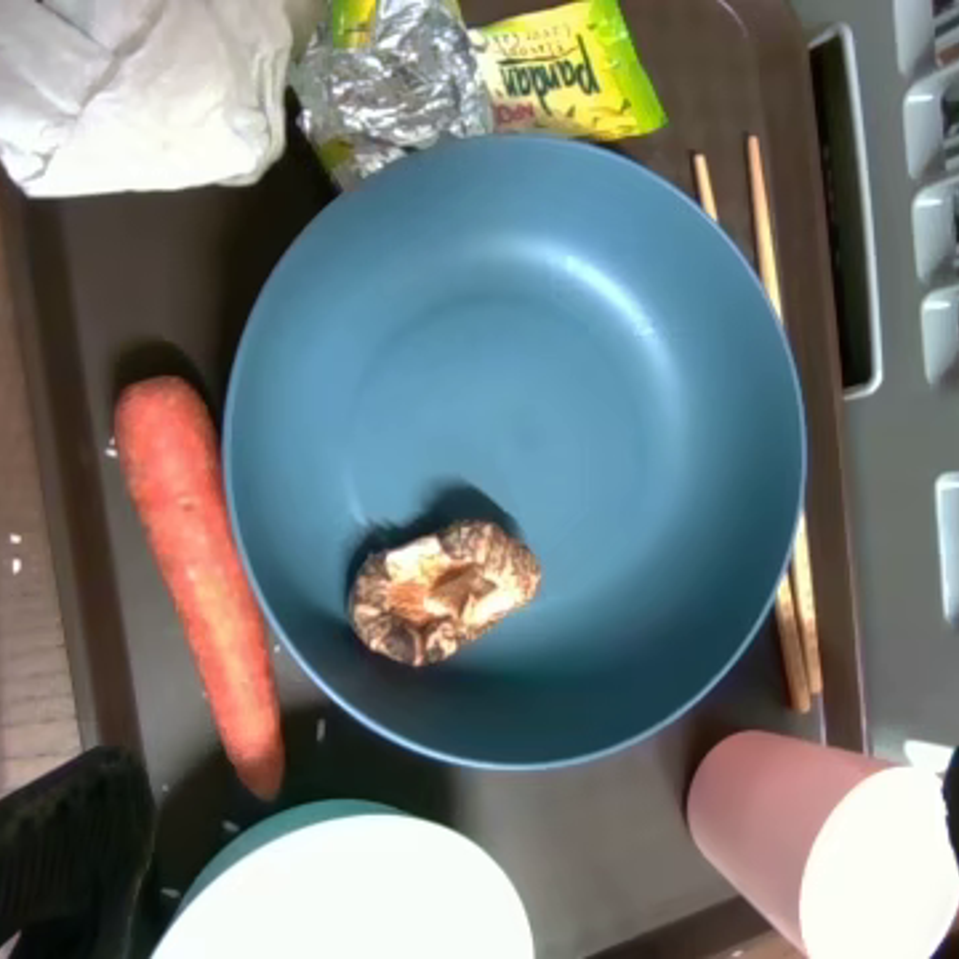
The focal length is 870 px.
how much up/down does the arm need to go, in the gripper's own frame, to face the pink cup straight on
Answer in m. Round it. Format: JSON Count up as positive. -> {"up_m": -0.15}
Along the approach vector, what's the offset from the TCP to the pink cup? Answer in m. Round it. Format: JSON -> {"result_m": 0.13}
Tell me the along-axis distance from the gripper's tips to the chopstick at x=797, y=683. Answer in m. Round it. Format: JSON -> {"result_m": 0.23}
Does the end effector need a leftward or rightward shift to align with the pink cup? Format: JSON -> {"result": "right"}
